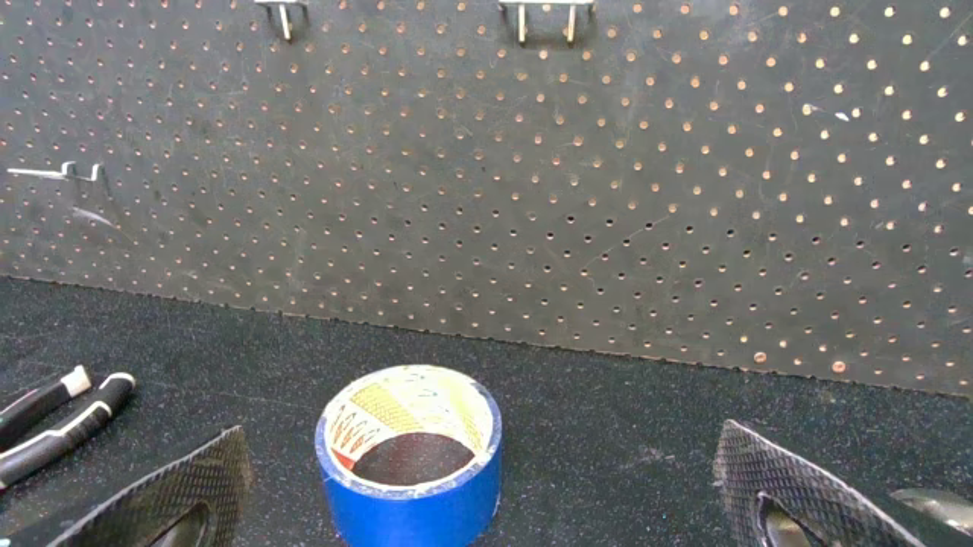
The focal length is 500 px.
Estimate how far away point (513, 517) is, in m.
0.26
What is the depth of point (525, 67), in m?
0.30
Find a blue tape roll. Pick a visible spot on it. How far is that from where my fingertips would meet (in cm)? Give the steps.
Where the fingertips would meet: pixel (485, 431), depth: about 9.9 cm
Blue tape roll: pixel (434, 514), depth: about 22.4 cm
Ahead = object depth - fingertip depth = 22.4 - 9.9 = 12.5 cm
Right of the fingertips: about -2.3 cm
Down from the fingertips: about 7.6 cm
Total distance = sqrt(ahead^2 + right^2 + down^2) = sqrt(12.5^2 + (-2.3)^2 + 7.6^2) = 14.8 cm
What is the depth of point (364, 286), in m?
0.40
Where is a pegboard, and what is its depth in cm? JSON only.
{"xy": [671, 190], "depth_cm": 31.8}
